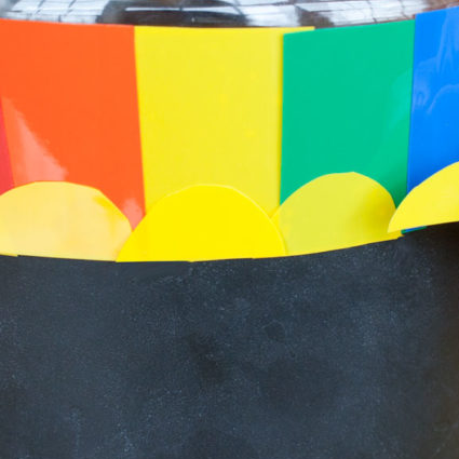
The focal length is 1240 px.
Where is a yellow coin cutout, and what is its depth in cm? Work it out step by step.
Pixel: (204, 228)
Endpoints: (131, 234), (271, 224)
Apparent span = √((271 − 131)² + (234 − 224)²) = 140 px
Real span ≈ 2.3 cm
Depth = focal length × real span ÷ apparent span = 1240 × 2.3 ÷ 140 = 20.4 cm
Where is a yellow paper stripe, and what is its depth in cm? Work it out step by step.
Pixel: (211, 109)
Endpoints: (198, 29), (221, 183)
Apparent span = √((221 − 198)² + (183 − 29)²) = 156 px
Real span ≈ 2.5 cm
Depth = focal length × real span ÷ apparent span = 1240 × 2.5 ÷ 156 = 19.9 cm
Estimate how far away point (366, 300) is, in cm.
21.6
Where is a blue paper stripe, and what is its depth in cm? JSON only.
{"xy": [457, 85], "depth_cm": 21.1}
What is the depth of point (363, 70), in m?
0.202
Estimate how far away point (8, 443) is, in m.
0.220
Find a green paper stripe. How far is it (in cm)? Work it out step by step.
Pixel: (348, 105)
Endpoints: (333, 172), (363, 27)
Apparent span = √((363 − 333)² + (172 − 27)²) = 148 px
Real span ≈ 2.4 cm
Depth = focal length × real span ÷ apparent span = 1240 × 2.4 ÷ 148 = 20.1 cm
